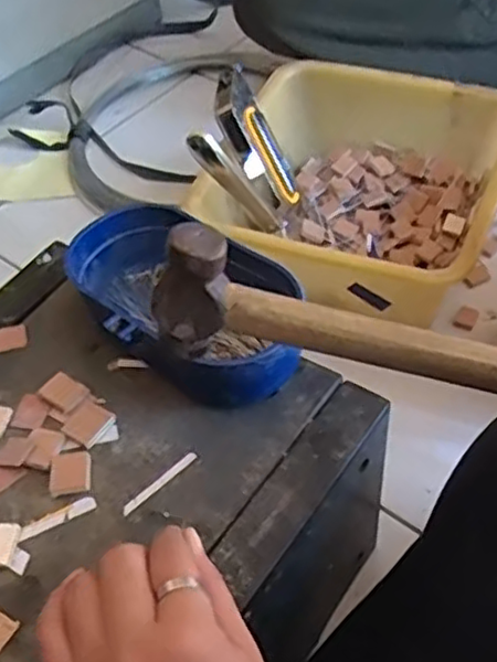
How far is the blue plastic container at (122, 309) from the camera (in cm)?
42.2
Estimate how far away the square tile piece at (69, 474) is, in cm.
38.8
